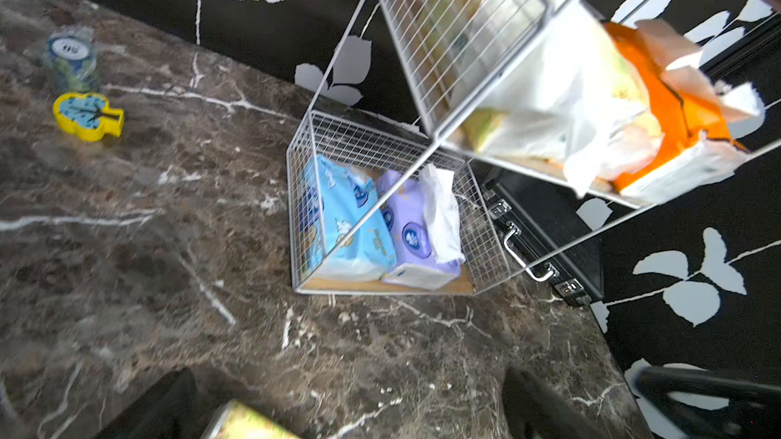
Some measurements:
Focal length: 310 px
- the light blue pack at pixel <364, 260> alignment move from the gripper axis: right by 1 centimeter, down by 11 centimeters
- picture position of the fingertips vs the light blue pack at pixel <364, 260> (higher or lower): lower
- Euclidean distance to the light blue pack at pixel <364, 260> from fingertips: 24 centimeters
